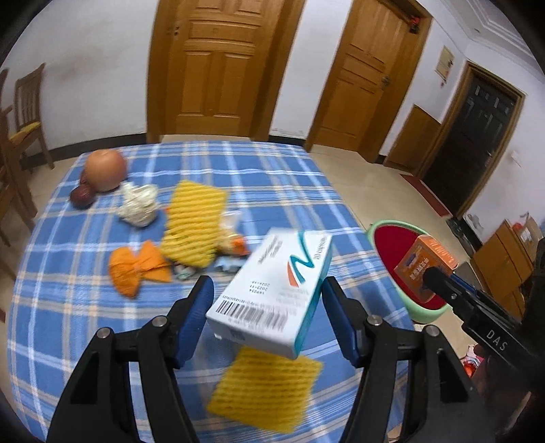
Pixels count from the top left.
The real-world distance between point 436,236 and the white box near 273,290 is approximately 7 ft.
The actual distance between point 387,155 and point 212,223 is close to 8 ft.
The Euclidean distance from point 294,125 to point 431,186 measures 7 ft.
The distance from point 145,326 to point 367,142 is 8 ft.
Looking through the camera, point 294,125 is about 5 ft away.
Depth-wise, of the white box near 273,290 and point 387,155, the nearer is the white box near 273,290.
